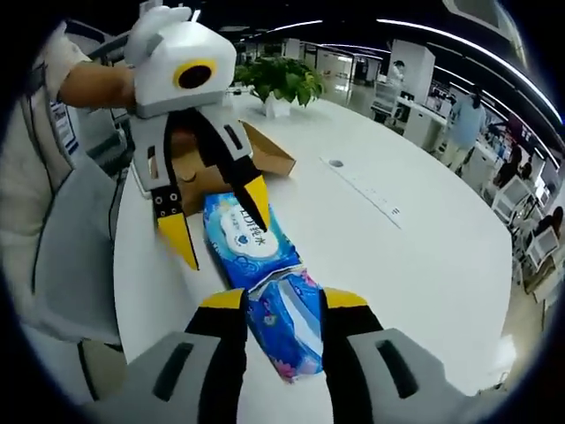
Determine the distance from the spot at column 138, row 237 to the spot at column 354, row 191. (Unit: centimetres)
49.3

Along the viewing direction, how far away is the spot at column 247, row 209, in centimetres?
16.9

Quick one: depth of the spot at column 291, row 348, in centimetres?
15.4

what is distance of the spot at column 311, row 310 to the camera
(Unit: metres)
0.186

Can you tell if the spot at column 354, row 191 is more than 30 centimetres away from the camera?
Yes.

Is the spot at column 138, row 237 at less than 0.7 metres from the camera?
Yes.

